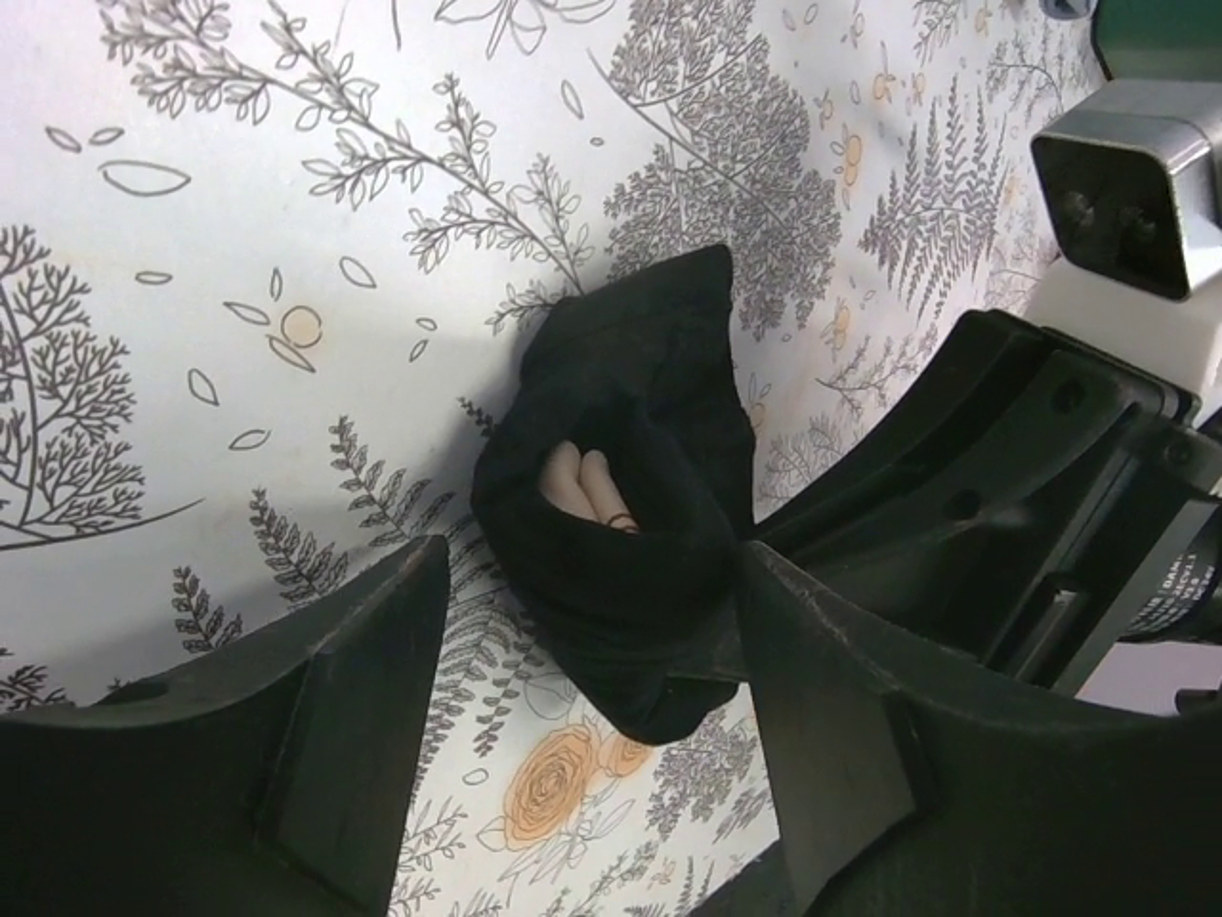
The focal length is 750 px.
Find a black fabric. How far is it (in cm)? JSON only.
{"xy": [625, 373], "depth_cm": 16.8}
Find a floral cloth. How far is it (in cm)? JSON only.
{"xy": [294, 220], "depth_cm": 12.4}
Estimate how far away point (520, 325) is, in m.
0.166
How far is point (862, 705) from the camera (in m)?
0.078
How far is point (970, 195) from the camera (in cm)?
34.4
